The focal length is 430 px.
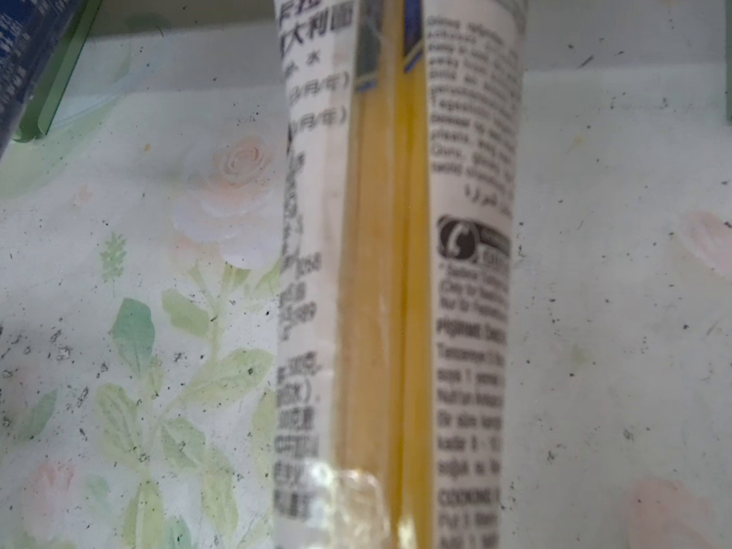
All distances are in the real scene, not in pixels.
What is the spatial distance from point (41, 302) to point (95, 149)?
0.376 feet

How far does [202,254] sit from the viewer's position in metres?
0.284

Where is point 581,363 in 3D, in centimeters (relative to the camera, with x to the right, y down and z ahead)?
(10.2, 4.0, 19.4)

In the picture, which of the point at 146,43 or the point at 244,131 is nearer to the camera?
the point at 244,131

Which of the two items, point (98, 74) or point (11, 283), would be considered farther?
point (98, 74)

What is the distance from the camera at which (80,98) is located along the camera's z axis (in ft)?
1.236

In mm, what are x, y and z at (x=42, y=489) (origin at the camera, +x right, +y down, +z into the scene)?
(-196, 123, 256)

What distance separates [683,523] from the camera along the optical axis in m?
0.160

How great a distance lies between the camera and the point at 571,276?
210 mm

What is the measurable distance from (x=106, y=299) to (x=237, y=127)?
0.459ft

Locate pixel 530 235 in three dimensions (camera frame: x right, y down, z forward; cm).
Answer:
(8.7, -1.8, 22.4)

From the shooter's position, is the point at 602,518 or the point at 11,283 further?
the point at 11,283

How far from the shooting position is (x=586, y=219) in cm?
21.9

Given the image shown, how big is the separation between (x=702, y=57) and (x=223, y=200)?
286 mm

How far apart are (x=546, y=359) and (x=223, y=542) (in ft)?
0.614

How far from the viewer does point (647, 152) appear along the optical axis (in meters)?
0.223

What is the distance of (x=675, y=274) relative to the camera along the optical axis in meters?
0.197

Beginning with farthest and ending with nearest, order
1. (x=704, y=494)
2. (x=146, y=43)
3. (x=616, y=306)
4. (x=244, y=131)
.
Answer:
(x=146, y=43), (x=244, y=131), (x=616, y=306), (x=704, y=494)

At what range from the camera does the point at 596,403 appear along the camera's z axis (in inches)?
7.31

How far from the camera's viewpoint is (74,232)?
12.81 inches

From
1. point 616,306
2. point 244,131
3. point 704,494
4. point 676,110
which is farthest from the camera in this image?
point 244,131

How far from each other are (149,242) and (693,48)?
0.341 meters

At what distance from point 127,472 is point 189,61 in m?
0.278
